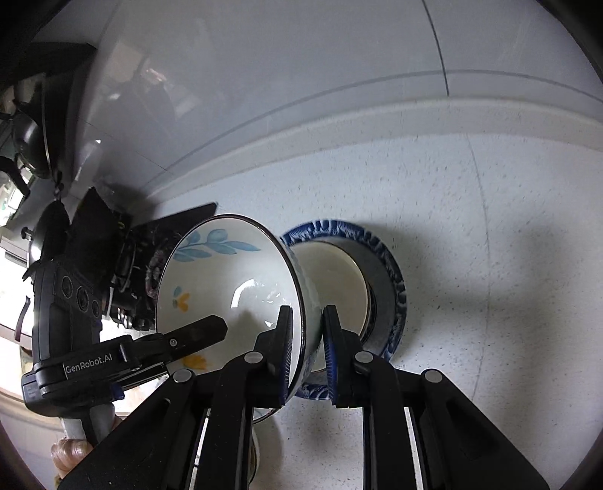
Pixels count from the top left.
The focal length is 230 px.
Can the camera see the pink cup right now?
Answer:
No
What distance is pixel [332, 300] from the camera at (mm)? Roughly is fine.
Answer:
171
Between the speckled counter at [490, 264] and pixel [274, 102], what's the distance (mm)? Roughly is fine.
Answer:
295
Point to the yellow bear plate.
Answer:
Yellow bear plate not visible
I'd like the distance from the camera to pixel [185, 147]. Measure in mm. Roughly is fine.
Answer:
343
